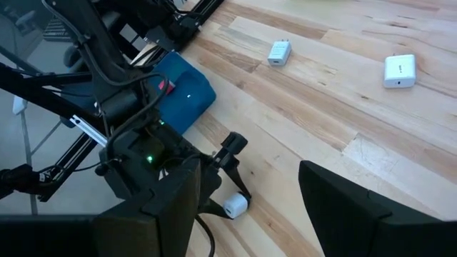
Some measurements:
What's the lateral misalignment of the white plug block at (400, 63) relative to the jaws?
Answer:
Something like 26.0 cm right.
To line the tool tip up with the white plug block at (400, 63), do you move up or down in the image?
Answer:
The answer is up.
How far does the TCP still need to travel forward to reach the level of the white plug block at (400, 63)?
Answer:
That'd be 28.0 cm.
